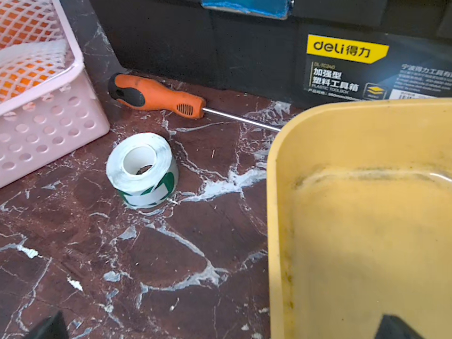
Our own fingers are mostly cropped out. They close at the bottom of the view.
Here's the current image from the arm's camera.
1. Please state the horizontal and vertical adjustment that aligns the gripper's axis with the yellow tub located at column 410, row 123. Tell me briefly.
0.130m right and 0.007m up, roughly.
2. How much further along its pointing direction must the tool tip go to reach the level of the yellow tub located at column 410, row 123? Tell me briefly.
Looks like 0.140m.
